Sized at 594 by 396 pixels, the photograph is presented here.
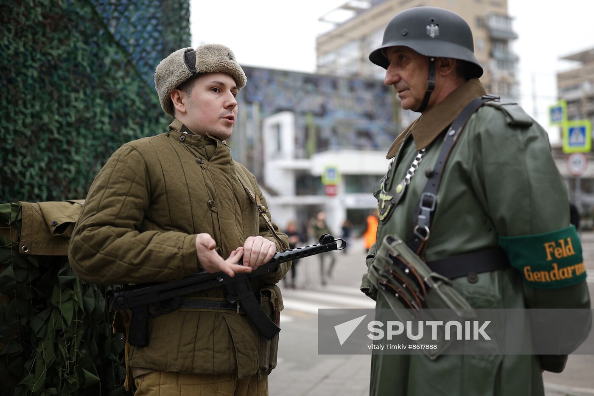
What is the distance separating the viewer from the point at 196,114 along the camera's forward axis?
2.14 m

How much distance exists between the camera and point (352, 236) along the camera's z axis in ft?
119

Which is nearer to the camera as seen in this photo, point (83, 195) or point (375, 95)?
point (83, 195)

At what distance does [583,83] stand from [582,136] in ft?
215

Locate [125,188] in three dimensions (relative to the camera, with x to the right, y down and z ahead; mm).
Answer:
(-612, -35, 1907)

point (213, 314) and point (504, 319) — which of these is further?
point (213, 314)

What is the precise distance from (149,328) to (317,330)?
5453 mm

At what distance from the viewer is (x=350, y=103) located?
47375 mm

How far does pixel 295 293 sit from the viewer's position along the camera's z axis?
11406mm

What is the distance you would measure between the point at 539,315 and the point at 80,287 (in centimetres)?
204

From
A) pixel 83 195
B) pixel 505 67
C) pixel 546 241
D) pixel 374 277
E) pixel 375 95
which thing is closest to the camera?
pixel 546 241

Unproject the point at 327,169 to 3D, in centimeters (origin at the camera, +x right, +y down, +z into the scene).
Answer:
(104, -99, 1825)

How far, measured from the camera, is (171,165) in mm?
2029

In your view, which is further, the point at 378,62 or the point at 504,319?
the point at 378,62

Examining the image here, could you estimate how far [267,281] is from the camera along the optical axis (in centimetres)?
219

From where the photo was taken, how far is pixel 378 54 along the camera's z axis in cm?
204

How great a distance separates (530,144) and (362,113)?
4739 centimetres

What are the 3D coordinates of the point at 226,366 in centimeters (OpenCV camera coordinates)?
(-26, 61, 194)

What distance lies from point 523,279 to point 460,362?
32 cm

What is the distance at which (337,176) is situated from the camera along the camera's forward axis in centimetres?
1909

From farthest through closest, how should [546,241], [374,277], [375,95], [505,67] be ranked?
[505,67] → [375,95] → [374,277] → [546,241]

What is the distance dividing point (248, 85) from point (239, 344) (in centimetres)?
3989

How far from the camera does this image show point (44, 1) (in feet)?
10.7
